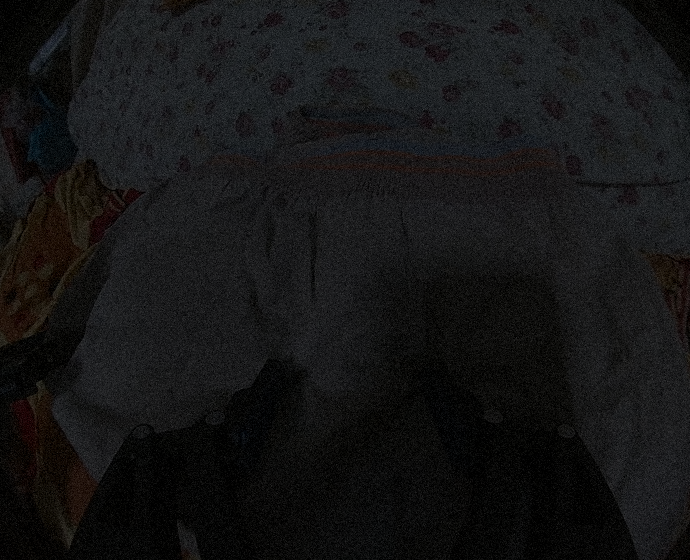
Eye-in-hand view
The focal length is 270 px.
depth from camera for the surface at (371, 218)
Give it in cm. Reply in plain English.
That's 14.5 centimetres.
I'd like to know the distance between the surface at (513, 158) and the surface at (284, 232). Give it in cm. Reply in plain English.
I get 15.9 centimetres.
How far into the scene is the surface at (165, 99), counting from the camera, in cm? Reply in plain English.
Approximately 25.8 centimetres.
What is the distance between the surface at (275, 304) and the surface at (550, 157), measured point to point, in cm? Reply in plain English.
It's about 20.2 centimetres.
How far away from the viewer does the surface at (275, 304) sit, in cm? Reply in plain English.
It's about 12.2 centimetres away.
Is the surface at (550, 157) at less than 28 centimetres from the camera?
Yes
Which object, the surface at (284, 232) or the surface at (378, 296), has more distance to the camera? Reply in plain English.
the surface at (284, 232)
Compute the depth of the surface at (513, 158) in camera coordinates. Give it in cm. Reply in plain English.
Approximately 14.6 centimetres.
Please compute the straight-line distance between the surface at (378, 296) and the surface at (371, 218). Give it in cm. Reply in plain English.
5.1 centimetres
